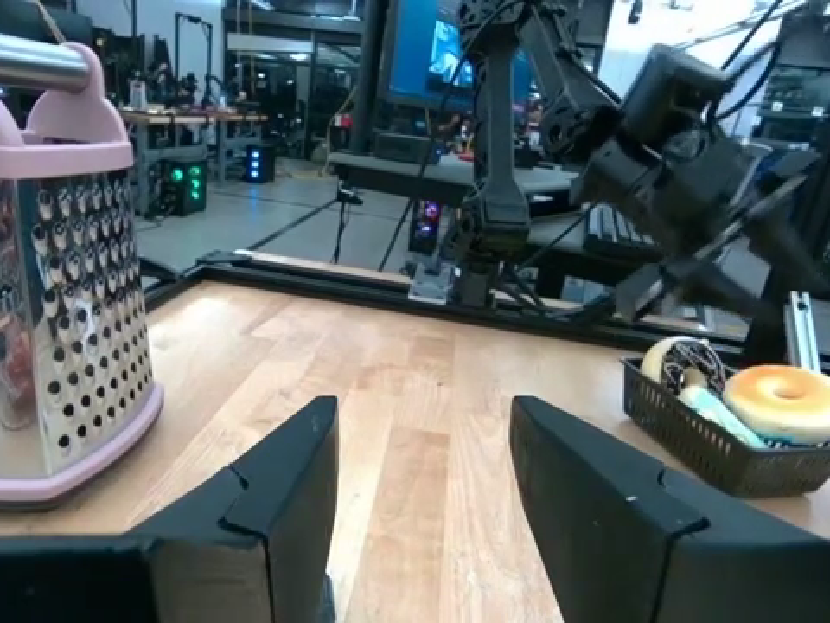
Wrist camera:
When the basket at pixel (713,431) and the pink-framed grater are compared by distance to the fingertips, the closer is the pink-framed grater.
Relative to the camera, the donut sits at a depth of 425 mm.
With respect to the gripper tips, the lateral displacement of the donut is 308 mm to the right.
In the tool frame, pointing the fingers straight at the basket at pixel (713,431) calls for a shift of 258 mm to the right and 178 mm down.
